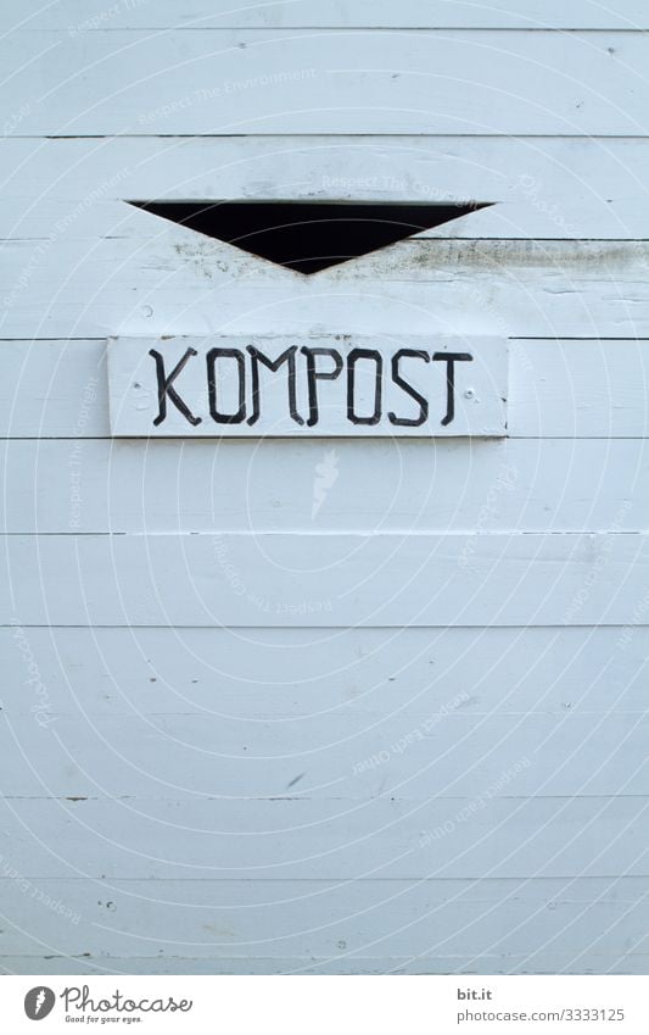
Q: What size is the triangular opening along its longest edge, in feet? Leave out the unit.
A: 1.2
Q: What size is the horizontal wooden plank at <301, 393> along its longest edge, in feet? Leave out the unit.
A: 1.3
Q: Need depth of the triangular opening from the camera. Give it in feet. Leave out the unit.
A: 4.3
